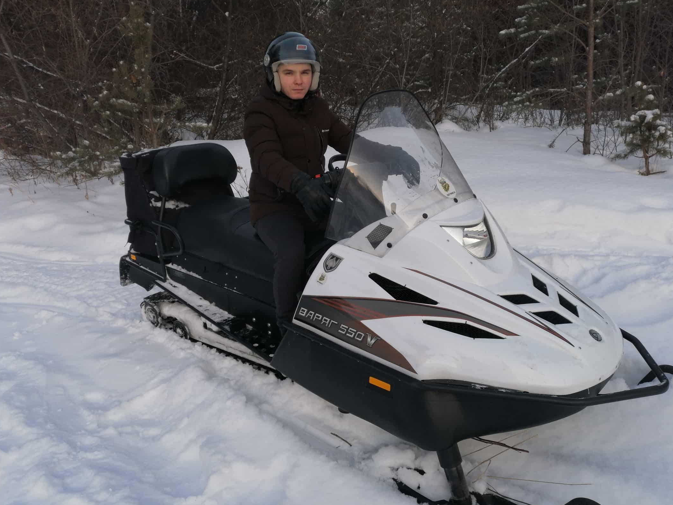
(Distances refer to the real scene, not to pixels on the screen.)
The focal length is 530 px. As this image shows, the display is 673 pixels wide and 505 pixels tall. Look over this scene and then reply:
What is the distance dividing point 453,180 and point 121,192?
6019mm

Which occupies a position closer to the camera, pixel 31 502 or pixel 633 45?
pixel 31 502

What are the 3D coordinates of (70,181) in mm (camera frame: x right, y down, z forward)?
(-3902, -1042, 7891)

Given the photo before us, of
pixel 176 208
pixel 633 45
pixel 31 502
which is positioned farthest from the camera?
pixel 633 45

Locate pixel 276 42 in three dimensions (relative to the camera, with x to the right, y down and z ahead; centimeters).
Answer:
(-28, -99, 249)

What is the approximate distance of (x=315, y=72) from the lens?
2599mm

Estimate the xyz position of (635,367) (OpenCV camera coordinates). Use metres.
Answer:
(1.44, 0.56, 2.49)

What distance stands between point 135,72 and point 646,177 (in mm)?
6521

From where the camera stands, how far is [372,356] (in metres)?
1.98

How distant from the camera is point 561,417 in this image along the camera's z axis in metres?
1.79

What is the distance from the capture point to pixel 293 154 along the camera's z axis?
2662 millimetres

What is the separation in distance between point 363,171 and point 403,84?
826 cm

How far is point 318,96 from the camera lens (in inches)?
113

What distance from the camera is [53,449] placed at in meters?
2.36

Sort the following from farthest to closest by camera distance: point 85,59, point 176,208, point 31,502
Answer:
point 85,59, point 176,208, point 31,502

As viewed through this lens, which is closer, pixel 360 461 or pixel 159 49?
pixel 360 461

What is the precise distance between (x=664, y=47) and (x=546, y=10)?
2400mm

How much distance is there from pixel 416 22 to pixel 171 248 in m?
8.02

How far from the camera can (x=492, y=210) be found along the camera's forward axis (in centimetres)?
493

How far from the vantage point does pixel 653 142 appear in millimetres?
5906

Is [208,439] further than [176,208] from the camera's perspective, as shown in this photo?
No

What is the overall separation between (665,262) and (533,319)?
2.50 metres

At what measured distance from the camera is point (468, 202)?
2209mm
